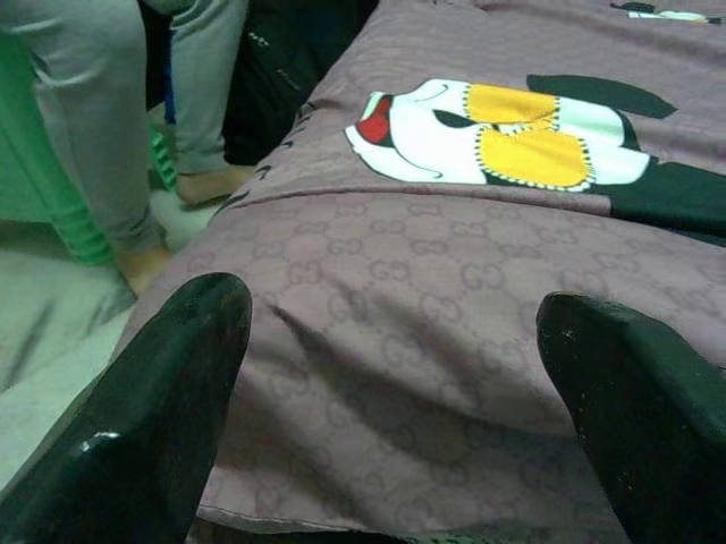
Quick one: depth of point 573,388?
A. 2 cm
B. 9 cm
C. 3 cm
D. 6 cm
B
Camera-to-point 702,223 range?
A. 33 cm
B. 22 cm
B
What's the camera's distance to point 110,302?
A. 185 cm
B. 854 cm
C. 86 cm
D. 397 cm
C
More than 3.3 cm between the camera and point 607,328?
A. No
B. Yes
B
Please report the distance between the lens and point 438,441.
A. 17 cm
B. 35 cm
A
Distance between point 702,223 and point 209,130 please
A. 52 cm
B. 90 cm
B
